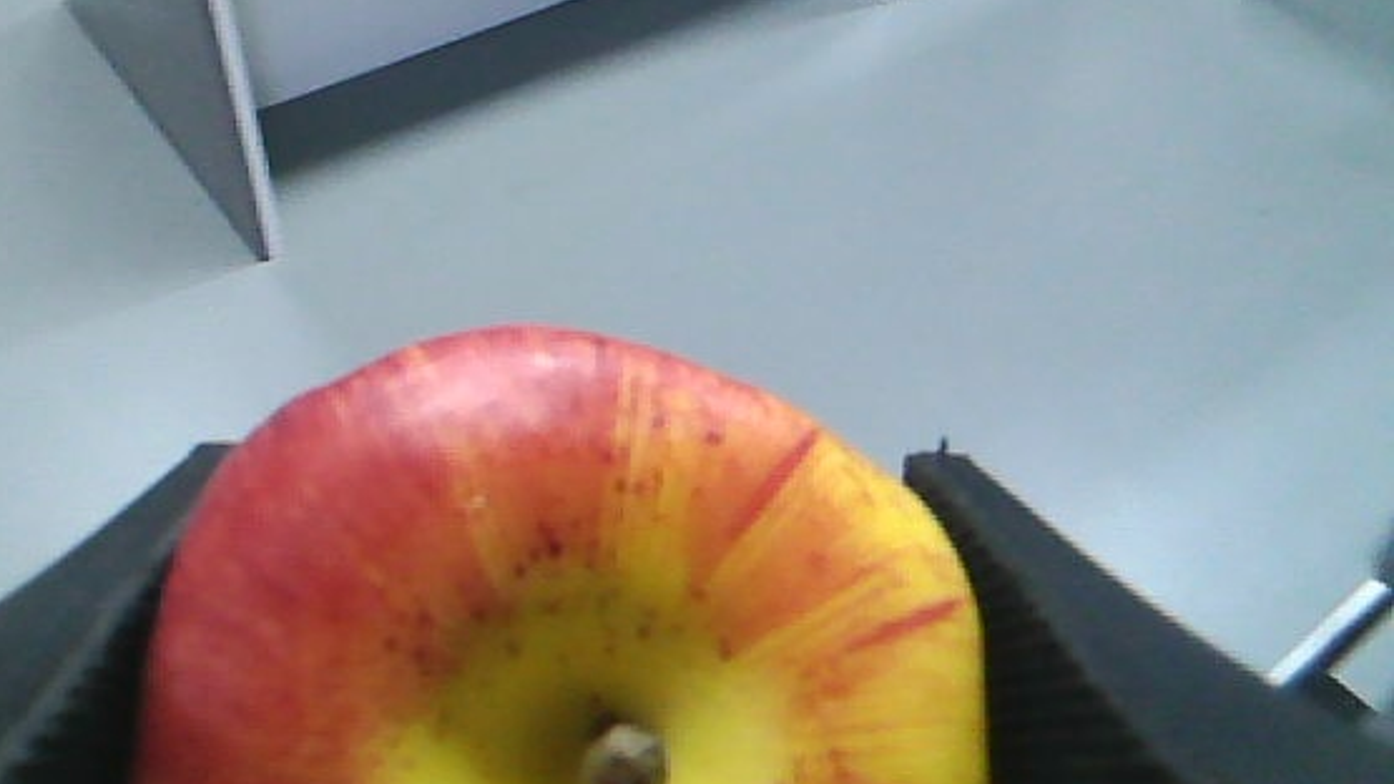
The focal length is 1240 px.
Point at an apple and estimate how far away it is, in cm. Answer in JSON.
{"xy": [531, 599], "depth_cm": 9.1}
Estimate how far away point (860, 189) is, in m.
1.773
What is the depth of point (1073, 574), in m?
0.094
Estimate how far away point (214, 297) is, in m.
1.597
